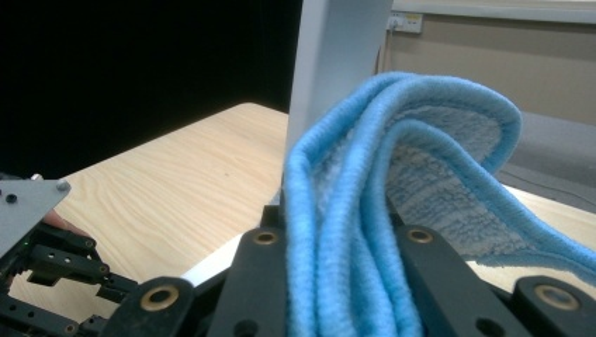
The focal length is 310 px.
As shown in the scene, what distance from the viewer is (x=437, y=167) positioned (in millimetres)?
110

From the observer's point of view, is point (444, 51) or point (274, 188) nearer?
point (274, 188)

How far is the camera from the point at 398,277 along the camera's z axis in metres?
0.066

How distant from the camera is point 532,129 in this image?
5.843 ft

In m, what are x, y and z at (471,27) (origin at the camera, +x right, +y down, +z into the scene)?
(0.707, -0.574, 1.233)

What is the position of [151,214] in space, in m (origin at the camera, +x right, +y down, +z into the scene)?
(-0.178, 0.056, 0.371)

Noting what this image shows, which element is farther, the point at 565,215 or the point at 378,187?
the point at 565,215

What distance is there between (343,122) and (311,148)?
12 millimetres

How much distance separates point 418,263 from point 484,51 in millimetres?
1486

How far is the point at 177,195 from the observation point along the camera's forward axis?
1.307 ft

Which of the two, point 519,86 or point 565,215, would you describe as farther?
point 519,86

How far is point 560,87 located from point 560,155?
58.4 centimetres

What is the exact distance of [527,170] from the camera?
1.453 metres

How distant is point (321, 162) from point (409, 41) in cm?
154.6

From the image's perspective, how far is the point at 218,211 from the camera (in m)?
0.369

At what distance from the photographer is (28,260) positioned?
0.673 ft

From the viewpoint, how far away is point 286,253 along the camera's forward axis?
0.068m

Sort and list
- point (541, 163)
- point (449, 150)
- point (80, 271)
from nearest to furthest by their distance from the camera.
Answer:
1. point (449, 150)
2. point (80, 271)
3. point (541, 163)

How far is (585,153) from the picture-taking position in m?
1.553

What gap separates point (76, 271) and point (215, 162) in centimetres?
25.8

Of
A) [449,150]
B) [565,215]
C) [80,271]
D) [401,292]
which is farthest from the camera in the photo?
[565,215]

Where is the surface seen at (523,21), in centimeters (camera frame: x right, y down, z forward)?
(83.6, -54.3, 112.2)
